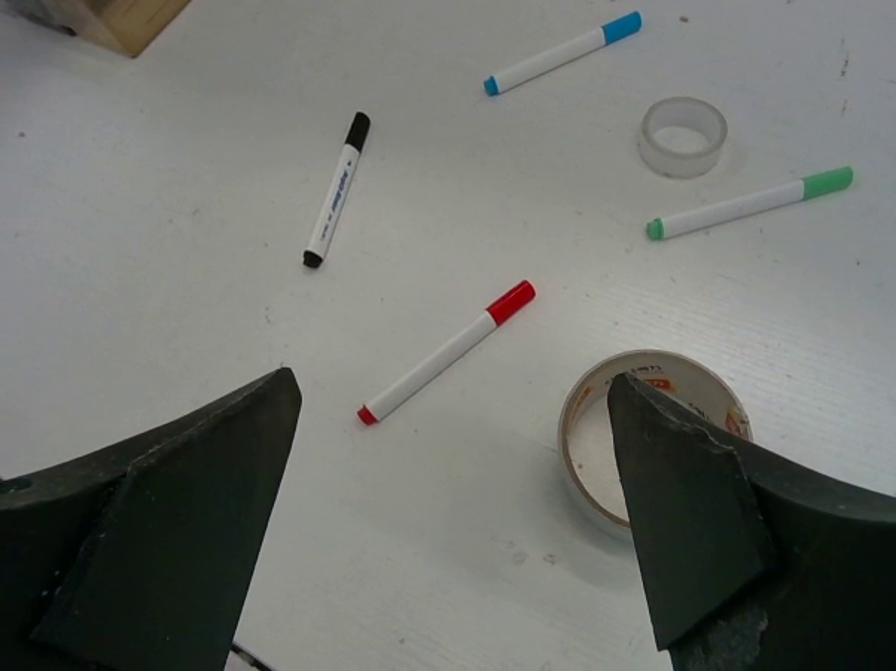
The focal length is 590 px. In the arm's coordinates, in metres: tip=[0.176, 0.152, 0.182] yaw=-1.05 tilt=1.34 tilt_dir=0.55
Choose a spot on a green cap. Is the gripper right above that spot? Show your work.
Green cap: at (831, 180)
Going straight down, the gripper lands at: (517, 498)
Error right in the picture ≈ 0.192 m
Error up in the picture ≈ 0.174 m
Picture right, in the arm's axes = (cos(yaw), sin(yaw)) = (cos(-1.05), sin(-1.05)) = (0.498, -0.867)
Picture up, in the arm's axes = (-sin(yaw), cos(yaw)) = (0.867, 0.498)
Move = error right × picture right + error up × picture up = 0.192 × (0.498, -0.867) + 0.174 × (0.867, 0.498) = (0.246, -0.080) m
New position = tip + move = (0.176, 0.152) + (0.246, -0.080) = (0.422, 0.072) m
Length of the move = √(0.246² + (-0.080)²) = 0.259 m
Lined up (within 0.02 m)? 0.259 ≥ 0.02, so no
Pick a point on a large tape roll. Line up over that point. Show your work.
Large tape roll: at (695, 387)
Going straight down, the gripper lands at: (517, 498)
Error right in the picture ≈ 0.092 m
Error up in the picture ≈ 0.046 m
Picture right, in the arm's axes = (cos(yaw), sin(yaw)) = (cos(-1.05), sin(-1.05)) = (0.498, -0.867)
Picture up, in the arm's axes = (-sin(yaw), cos(yaw)) = (0.867, 0.498)
Move = error right × picture right + error up × picture up = 0.092 × (0.498, -0.867) + 0.046 × (0.867, 0.498) = (0.086, -0.057) m
New position = tip + move = (0.176, 0.152) + (0.086, -0.057) = (0.262, 0.095) m
Length of the move = √(0.086² + (-0.057)²) = 0.103 m
Lined up before the move (within 0.02 m)? 0.103 ≥ 0.02, so no
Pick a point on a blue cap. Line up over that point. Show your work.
Blue cap: at (622, 27)
Going straight down, the gripper lands at: (517, 498)
Error right in the picture ≈ 0.086 m
Error up in the picture ≈ 0.322 m
Picture right, in the arm's axes = (cos(yaw), sin(yaw)) = (cos(-1.05), sin(-1.05)) = (0.498, -0.867)
Picture up, in the arm's axes = (-sin(yaw), cos(yaw)) = (0.867, 0.498)
Move = error right × picture right + error up × picture up = 0.086 × (0.498, -0.867) + 0.322 × (0.867, 0.498) = (0.322, 0.086) m
New position = tip + move = (0.176, 0.152) + (0.322, 0.086) = (0.498, 0.238) m
Length of the move = √(0.322² + 0.086²) = 0.333 m
Lined up before the move (within 0.02 m)? 0.333 ≥ 0.02, so no
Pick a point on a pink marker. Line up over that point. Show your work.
Pink marker: at (521, 295)
Going straight down, the gripper lands at: (517, 498)
Error right in the picture ≈ 0.007 m
Error up in the picture ≈ 0.112 m
Picture right, in the arm's axes = (cos(yaw), sin(yaw)) = (cos(-1.05), sin(-1.05)) = (0.498, -0.867)
Picture up, in the arm's axes = (-sin(yaw), cos(yaw)) = (0.867, 0.498)
Move = error right × picture right + error up × picture up = 0.007 × (0.498, -0.867) + 0.112 × (0.867, 0.498) = (0.101, 0.050) m
New position = tip + move = (0.176, 0.152) + (0.101, 0.050) = (0.277, 0.202) m
Length of the move = √(0.101² + 0.050²) = 0.113 m
Lined up before the move (within 0.02 m)? 0.113 ≥ 0.02, so no
